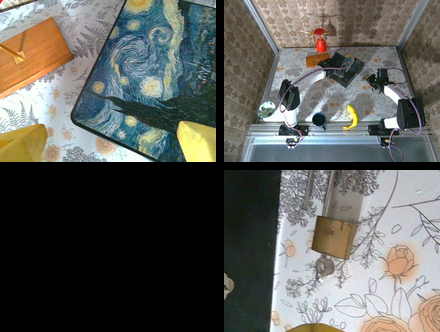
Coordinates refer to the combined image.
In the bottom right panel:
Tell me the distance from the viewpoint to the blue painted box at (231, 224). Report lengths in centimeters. Approx. 15.7 cm.
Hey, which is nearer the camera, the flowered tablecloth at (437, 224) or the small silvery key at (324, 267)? The flowered tablecloth.
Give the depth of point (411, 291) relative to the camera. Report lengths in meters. Approx. 0.144 m.
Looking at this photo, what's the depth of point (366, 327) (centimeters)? Approx. 16.2 cm.
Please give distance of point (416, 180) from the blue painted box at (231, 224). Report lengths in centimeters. Approx. 12.4 cm.
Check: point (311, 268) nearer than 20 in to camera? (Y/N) Y.
